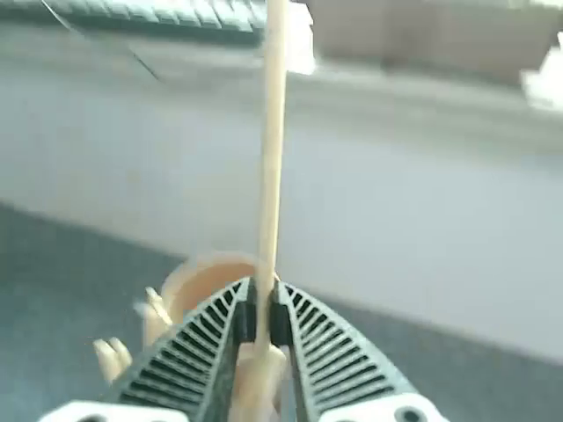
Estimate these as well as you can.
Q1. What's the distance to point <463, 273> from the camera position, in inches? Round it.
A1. It's about 17 in away.

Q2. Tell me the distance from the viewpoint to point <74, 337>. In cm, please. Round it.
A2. Roughly 43 cm from the viewpoint.

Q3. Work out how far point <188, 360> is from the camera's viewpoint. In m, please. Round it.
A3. 0.09 m or so.

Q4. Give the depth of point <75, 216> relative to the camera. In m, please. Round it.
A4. About 0.59 m from the camera.

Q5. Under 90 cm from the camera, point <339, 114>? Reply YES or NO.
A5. YES.

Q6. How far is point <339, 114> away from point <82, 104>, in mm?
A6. Estimated: 306 mm.

